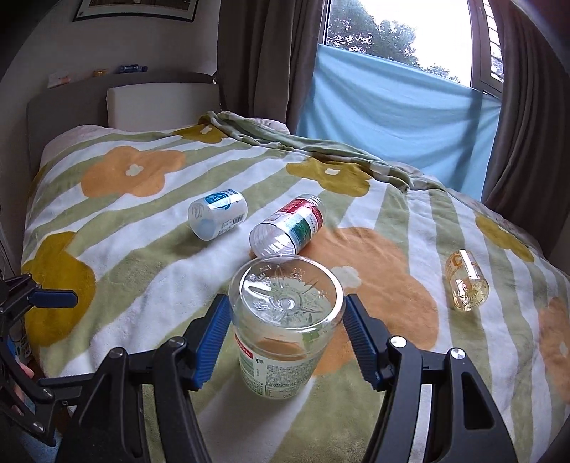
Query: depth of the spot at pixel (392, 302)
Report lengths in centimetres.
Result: 24 centimetres
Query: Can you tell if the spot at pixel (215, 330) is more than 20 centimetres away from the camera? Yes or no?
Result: no
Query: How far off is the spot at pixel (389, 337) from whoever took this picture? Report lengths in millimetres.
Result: 76 millimetres
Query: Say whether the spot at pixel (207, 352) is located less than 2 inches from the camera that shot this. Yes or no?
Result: no
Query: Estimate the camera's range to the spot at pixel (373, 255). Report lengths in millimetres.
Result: 322 millimetres
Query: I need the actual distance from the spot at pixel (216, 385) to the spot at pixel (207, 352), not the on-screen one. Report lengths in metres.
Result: 0.10 metres
